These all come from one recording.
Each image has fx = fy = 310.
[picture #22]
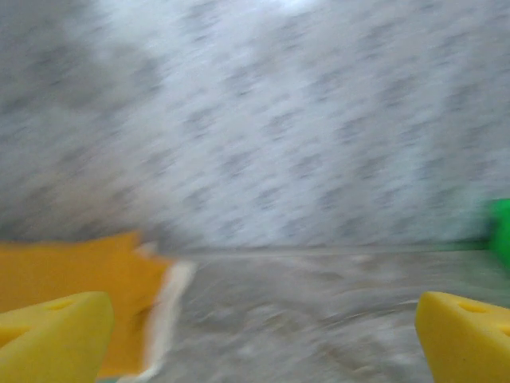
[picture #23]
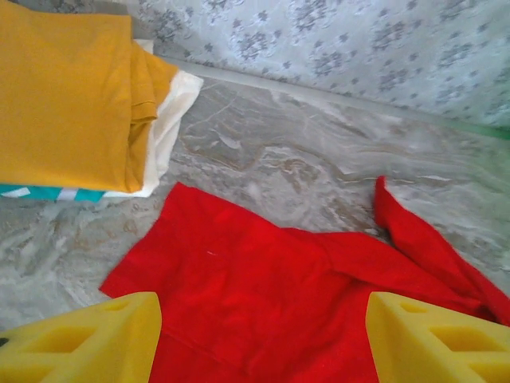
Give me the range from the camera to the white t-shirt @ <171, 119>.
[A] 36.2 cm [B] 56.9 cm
[A]
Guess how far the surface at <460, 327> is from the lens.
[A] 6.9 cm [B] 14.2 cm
[A]
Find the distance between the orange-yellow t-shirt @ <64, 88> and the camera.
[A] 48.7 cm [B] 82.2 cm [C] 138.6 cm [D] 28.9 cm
[D]
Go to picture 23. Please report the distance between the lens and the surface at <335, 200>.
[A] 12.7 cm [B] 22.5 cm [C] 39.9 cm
[C]
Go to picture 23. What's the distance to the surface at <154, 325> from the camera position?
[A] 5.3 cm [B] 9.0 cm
[B]
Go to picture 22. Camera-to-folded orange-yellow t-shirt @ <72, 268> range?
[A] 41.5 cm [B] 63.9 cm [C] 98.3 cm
[A]
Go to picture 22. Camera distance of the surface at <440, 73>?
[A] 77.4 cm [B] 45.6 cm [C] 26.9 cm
[B]
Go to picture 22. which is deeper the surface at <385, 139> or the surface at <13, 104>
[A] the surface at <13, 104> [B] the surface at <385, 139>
[B]
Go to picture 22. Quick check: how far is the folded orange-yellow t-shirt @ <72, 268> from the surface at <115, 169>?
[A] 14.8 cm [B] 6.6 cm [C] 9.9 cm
[A]
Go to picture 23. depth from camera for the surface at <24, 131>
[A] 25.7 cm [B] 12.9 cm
[A]
